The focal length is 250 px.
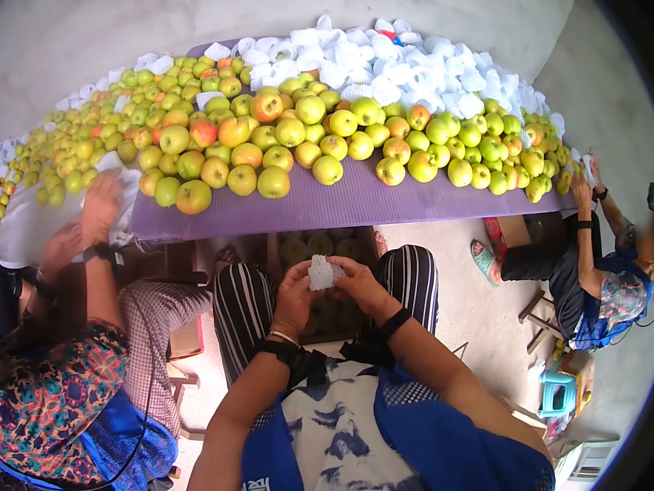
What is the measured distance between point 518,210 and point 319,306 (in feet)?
2.32

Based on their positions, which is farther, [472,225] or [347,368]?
[472,225]

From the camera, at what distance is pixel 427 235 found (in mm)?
1018

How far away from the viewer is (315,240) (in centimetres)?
82.6

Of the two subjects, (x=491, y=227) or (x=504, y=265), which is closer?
(x=504, y=265)

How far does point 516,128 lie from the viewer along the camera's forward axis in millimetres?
541

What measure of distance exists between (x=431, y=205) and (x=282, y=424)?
0.52m

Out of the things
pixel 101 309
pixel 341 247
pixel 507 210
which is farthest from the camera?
pixel 341 247

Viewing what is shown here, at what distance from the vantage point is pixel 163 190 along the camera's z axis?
433 millimetres

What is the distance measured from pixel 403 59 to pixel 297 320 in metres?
0.75

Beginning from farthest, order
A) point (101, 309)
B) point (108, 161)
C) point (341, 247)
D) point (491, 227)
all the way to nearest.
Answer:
point (491, 227) > point (341, 247) > point (108, 161) > point (101, 309)

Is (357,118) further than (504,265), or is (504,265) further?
(504,265)

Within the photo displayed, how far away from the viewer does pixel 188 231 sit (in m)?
0.45

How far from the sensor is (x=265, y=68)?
54.6cm

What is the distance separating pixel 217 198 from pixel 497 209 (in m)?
0.71

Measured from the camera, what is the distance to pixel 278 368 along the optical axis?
1.168 ft

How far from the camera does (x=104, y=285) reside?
29.6 centimetres

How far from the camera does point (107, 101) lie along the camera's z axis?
55.0 centimetres

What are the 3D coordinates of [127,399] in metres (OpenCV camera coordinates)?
(-0.400, 0.330, 0.322)

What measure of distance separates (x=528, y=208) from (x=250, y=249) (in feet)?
3.15

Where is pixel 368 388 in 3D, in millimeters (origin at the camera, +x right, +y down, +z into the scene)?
(66, 207, 322)

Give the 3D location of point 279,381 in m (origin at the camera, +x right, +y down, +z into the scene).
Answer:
(-0.069, 0.216, 0.352)

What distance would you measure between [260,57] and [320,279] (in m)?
0.64
